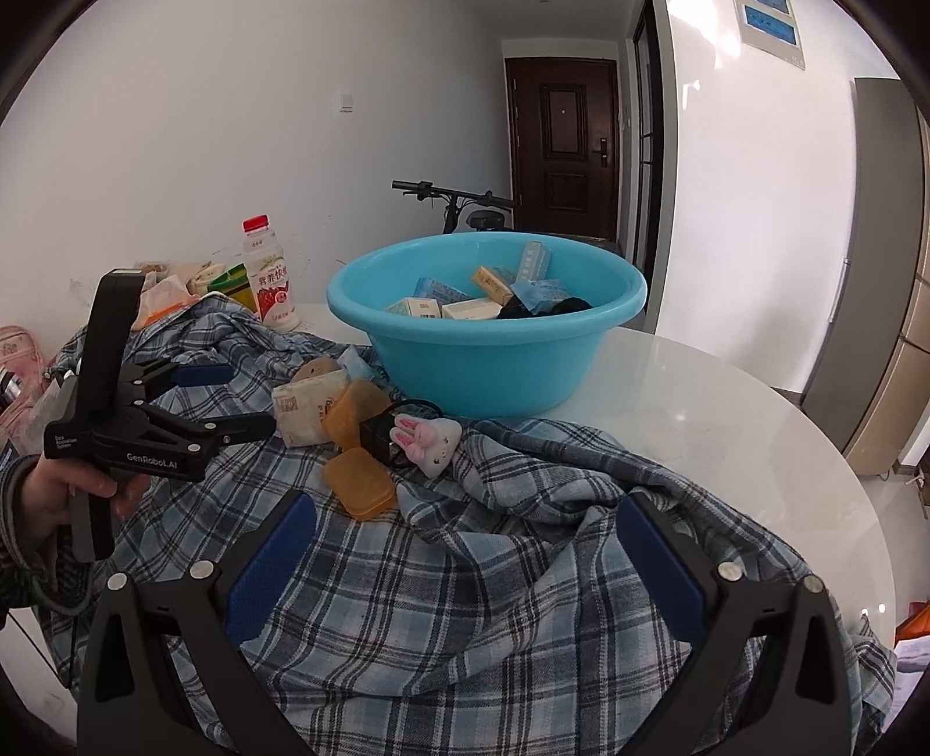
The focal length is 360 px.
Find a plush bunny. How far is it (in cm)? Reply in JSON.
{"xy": [430, 439], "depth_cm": 25.1}
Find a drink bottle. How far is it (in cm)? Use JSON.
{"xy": [270, 280], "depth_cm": 46.7}
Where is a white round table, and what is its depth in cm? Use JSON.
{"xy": [726, 419], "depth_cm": 30.2}
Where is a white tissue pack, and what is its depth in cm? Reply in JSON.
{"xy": [302, 410], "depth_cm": 29.7}
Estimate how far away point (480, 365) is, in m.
0.255
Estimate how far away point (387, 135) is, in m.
1.340
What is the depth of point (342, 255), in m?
1.288
